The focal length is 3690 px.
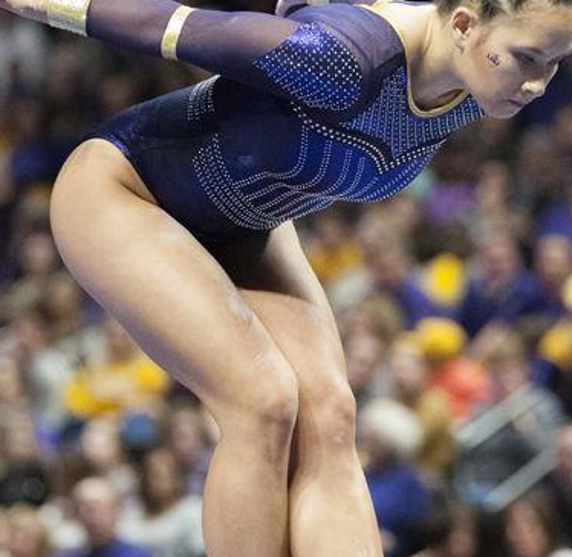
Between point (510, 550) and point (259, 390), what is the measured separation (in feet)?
20.9

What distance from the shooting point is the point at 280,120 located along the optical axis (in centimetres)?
679

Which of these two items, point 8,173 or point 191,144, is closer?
point 191,144

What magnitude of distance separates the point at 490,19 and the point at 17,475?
965cm

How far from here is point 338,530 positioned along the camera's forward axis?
669 centimetres

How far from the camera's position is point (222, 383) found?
6590 mm

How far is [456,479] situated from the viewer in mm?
14686

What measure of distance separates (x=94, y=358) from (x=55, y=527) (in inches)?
120

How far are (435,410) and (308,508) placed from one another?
7905mm

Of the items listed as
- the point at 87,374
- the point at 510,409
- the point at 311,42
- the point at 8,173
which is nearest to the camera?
the point at 311,42

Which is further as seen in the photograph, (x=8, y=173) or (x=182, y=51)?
(x=8, y=173)

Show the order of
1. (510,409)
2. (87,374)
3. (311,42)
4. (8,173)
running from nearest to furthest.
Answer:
(311,42) → (510,409) → (87,374) → (8,173)

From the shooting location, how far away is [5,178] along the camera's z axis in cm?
2148

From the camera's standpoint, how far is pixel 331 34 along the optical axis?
253 inches

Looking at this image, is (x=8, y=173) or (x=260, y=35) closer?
(x=260, y=35)

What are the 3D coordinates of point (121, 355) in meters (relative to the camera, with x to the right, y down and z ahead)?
(-0.78, 0.37, 17.59)

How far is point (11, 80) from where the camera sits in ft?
77.3

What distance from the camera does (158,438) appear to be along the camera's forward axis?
1517 centimetres

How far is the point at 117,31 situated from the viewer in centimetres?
668

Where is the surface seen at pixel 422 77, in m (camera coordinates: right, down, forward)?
(0.25, -0.37, 6.74)

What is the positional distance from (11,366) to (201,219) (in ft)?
34.1

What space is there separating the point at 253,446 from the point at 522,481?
25.9 feet

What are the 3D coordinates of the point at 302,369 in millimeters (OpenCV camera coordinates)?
(31, 173, 7017)
